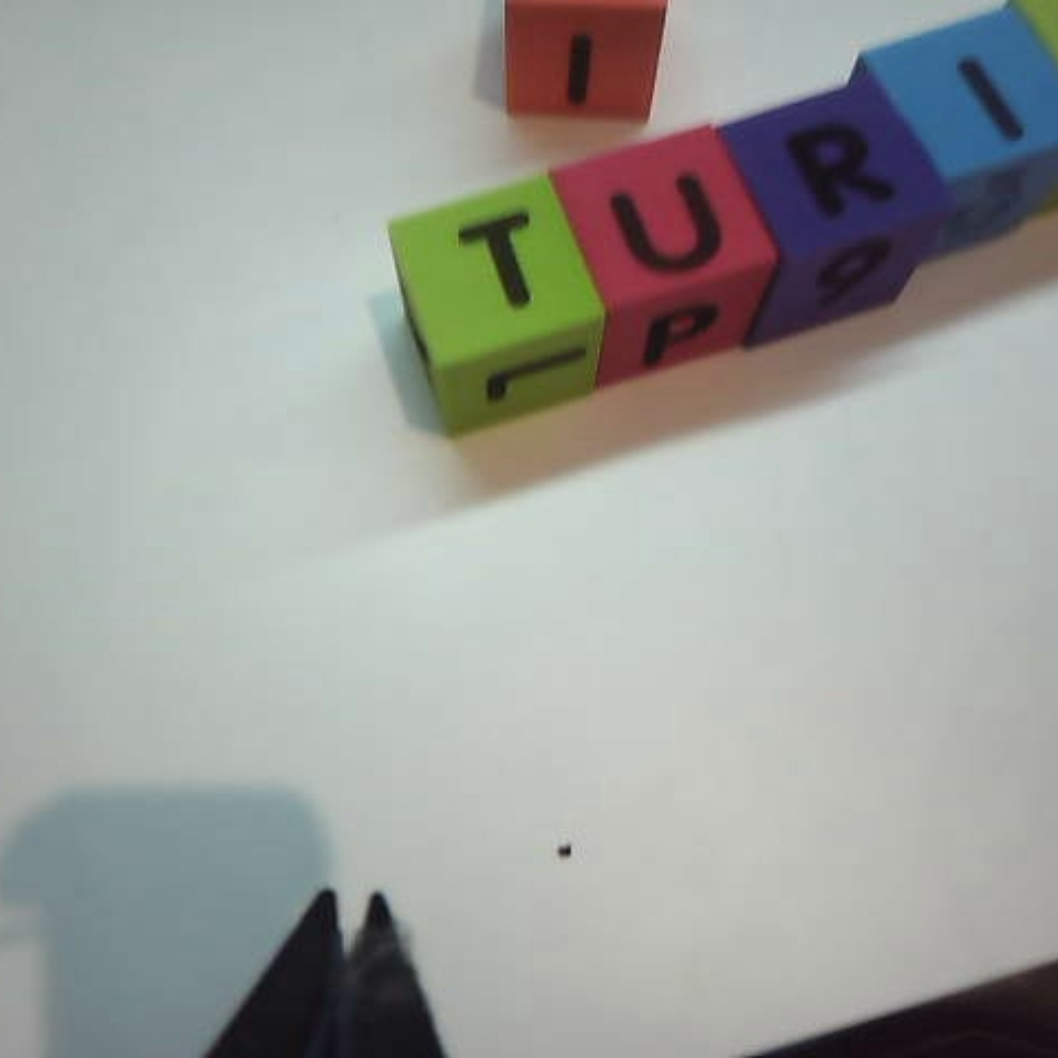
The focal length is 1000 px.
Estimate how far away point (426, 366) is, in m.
0.312
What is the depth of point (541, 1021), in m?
0.264
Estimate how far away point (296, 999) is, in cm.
8.1
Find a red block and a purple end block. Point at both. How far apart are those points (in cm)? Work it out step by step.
Red block: at (664, 219), depth ~ 28.4 cm
Purple end block: at (851, 197), depth ~ 28.2 cm
Offset in the image plane ~ 5.2 cm
Depth offset = 28.4 - 28.2 = 0.2 cm
Straight-line distance = sqrt(offset in the image plane**2 + depth offset**2) = sqrt(5.2**2 + 0.2**2) = 5.2 cm
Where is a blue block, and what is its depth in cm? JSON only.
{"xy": [1003, 122], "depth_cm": 28.7}
